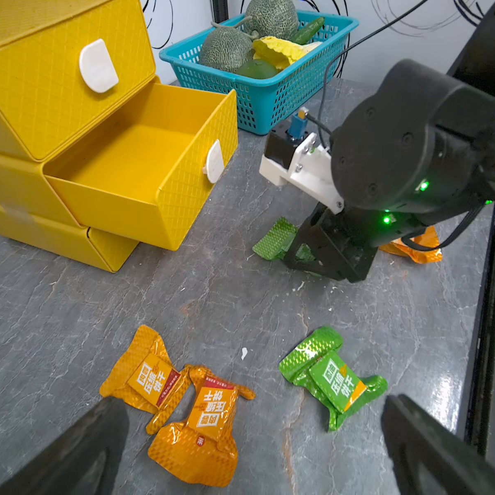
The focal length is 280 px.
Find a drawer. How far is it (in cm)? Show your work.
Location: (130, 182)
Opposite edges: (85, 224), (236, 112)
Size in the image = √((236 - 85)² + (224 - 112)²) = 188 px
Real size ≈ 20.2 cm
Depth = focal length × real size / size in the image = 280 × 20.2 / 188 = 30.1 cm
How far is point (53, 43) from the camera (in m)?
0.222
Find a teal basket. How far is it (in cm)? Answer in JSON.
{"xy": [268, 98], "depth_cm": 45.3}
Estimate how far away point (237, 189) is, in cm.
43.5
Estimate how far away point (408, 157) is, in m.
0.135
